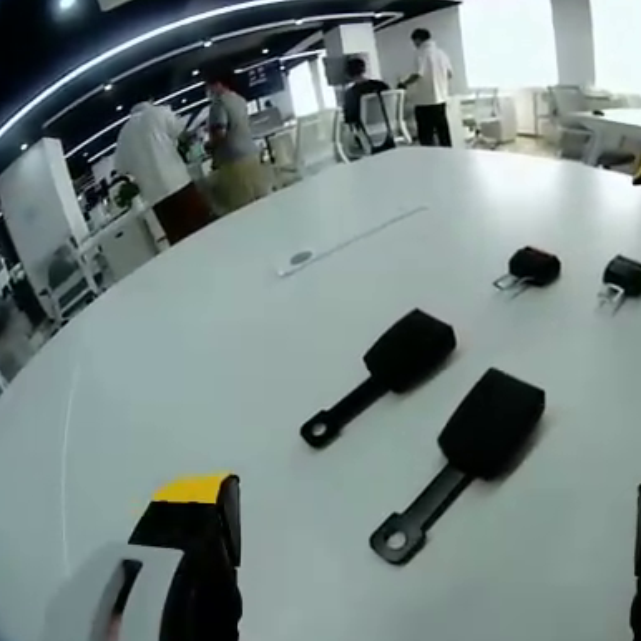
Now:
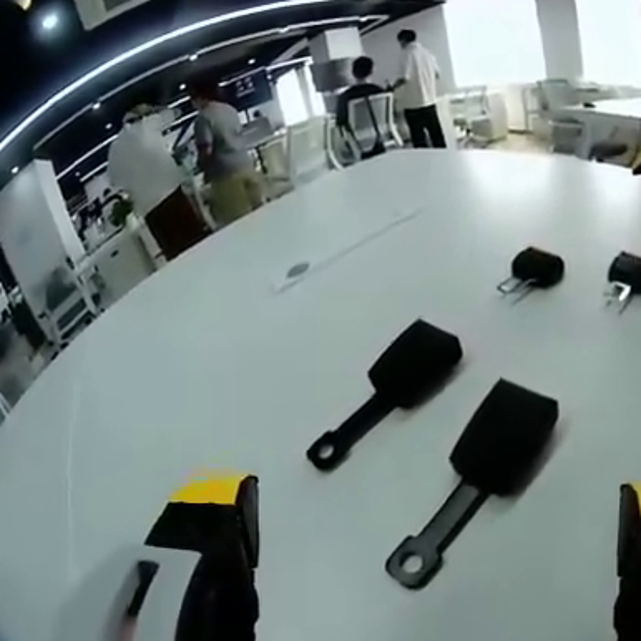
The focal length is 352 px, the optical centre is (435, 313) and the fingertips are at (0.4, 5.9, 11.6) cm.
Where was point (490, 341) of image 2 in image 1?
[484, 333]
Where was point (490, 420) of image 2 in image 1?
[479, 408]
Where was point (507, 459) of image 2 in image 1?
[494, 445]
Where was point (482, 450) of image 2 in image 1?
[470, 436]
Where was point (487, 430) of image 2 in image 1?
[475, 417]
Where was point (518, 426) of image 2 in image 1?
[506, 414]
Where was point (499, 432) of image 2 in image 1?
[487, 420]
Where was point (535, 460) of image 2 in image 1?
[521, 447]
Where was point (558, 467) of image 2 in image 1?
[544, 455]
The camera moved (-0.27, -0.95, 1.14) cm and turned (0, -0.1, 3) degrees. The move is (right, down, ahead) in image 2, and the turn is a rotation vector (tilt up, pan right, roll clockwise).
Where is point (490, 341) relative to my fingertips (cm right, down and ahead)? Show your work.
Match in image 1: (484, 333)
Lens distortion: small
Without the rotation = (484, 333) rotated by (0, 0.1, -3) degrees = (486, 330)
Shift in y = 330 - 341 = -11 px
Pixels from centre = 330 - 313 = 17 px
Depth = (focal length * move down - pixels from centre * move ahead) / shift = (352 * (-0.95) - 17 * 1.14) / (-11) = (-334.4 - 19.38) / (-11) = -353.78 / (-11) = 32.2 cm
Right of the camera = (x - centre x) * depth / focal length = (490 - 435) * 32.2 / 352 = 5.0 cm
Down from the camera = (y - centre y) * depth / focal length = (341 - 313) * 32.2 / 352 = 2.6 cm
Offset = (right, down, depth) - fingertips = (5.0, 2.6, 32.2) - (0.4, 5.9, 11.6) = (4.6, -3.3, 20.6) cm
Would closing now pinch that exact spot? no
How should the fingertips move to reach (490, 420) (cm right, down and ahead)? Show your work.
Match in image 1: (479, 408)
Lens distortion: too large to triangulate
Estimated depth ≈ 22.9 cm
Right of the camera ≈ 3.8 cm
Down from the camera ≈ 7.3 cm
Offset = (right, down, depth) - fingertips = (3.8, 7.3, 22.9) - (0.4, 5.9, 11.6) = (3.4, 1.4, 11.3) cm
Would closing now pinch that exact spot? no
